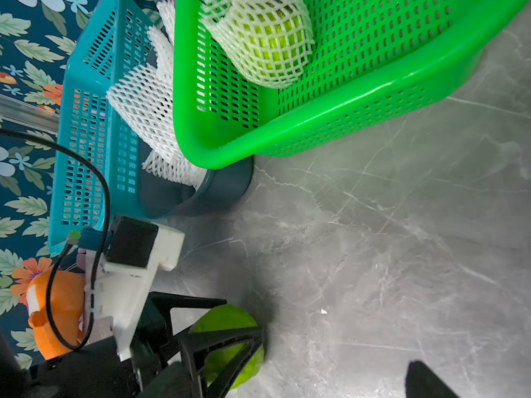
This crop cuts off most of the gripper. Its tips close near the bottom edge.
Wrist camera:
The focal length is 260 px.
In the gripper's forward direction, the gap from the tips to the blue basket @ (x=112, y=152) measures 10.1 in.
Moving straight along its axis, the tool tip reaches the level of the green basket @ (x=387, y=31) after 8.0 in.
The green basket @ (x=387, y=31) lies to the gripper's right.
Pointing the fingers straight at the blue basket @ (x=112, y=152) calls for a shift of 8.6 in to the left and 0.9 in up.
